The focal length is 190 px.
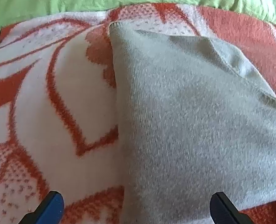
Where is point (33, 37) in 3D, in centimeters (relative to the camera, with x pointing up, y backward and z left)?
(20.6, -42.6, 27.2)

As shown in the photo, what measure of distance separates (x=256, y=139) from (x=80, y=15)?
45.5 cm

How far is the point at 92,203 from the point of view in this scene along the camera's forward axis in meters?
0.181

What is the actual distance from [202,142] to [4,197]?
0.239 meters

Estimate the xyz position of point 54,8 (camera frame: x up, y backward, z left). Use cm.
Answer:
(27.7, -41.0, 21.1)

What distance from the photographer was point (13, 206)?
0.563 ft

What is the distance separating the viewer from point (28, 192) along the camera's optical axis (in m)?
0.187

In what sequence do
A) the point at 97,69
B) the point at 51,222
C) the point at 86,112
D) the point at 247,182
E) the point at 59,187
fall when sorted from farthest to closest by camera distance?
the point at 97,69 > the point at 86,112 > the point at 59,187 > the point at 247,182 > the point at 51,222

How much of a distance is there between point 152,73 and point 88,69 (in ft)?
0.499

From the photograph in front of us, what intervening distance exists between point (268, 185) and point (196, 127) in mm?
96

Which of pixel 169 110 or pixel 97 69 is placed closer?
pixel 169 110

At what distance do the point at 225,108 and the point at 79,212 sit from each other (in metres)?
0.190

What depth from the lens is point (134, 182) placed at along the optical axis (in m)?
0.155

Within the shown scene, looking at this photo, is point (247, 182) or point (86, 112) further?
point (86, 112)

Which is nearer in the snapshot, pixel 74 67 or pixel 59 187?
pixel 59 187

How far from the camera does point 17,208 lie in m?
0.171

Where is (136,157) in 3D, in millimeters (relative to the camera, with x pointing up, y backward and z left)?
(-40, -163, 1)

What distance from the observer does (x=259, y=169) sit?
158mm

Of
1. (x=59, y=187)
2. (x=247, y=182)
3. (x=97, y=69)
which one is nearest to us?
(x=247, y=182)

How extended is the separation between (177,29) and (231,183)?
35.4cm

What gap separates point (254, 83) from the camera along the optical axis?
0.784 ft

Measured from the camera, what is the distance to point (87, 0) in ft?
1.337

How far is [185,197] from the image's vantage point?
0.482 feet
